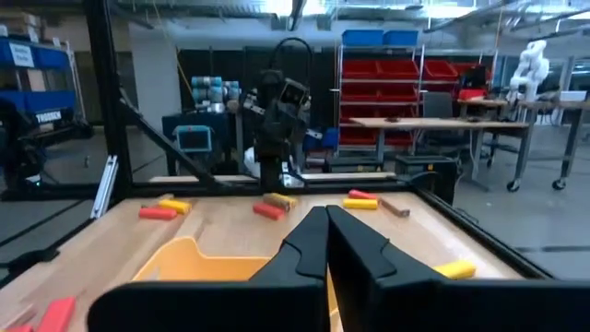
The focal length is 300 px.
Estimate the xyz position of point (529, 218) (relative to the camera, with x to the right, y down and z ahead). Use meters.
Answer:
(2.081, 0.453, 2.629)

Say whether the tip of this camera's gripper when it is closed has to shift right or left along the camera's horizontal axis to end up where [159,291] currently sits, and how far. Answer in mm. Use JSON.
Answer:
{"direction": "left", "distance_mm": 26}

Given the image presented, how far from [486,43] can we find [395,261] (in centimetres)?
609.4

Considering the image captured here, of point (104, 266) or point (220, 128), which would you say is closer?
point (104, 266)

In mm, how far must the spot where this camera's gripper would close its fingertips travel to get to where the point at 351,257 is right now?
39

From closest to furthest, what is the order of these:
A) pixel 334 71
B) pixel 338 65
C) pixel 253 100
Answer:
pixel 253 100 → pixel 338 65 → pixel 334 71

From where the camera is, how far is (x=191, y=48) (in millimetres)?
5012

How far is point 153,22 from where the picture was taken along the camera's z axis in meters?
4.93

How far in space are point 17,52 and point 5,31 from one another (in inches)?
8.12

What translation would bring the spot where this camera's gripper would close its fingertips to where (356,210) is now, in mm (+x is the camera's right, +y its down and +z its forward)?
(121, 77, 544)

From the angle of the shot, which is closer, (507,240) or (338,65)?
(507,240)

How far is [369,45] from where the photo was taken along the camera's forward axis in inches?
161.59

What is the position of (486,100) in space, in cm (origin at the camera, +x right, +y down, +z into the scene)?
(249.4, -88.3, 387.7)

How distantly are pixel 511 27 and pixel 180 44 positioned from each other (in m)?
5.43

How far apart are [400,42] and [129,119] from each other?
4.22 meters

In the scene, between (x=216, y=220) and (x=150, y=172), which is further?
(x=150, y=172)

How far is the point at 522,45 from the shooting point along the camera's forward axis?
479.1 cm

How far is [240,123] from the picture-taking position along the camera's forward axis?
9.527 feet

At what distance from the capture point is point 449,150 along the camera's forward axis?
12.508ft

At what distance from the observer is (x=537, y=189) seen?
3.35 m

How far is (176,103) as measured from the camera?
5225mm

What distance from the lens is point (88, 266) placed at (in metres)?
0.44

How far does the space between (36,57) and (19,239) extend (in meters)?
2.09

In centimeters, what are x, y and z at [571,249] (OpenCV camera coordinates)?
(196.1, 58.6, 210.5)

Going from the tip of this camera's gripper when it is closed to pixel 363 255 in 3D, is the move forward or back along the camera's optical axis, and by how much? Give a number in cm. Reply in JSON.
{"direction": "back", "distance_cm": 4.1}

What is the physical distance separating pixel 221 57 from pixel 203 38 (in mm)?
570

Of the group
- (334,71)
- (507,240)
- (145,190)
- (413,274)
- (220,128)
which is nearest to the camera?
(413,274)
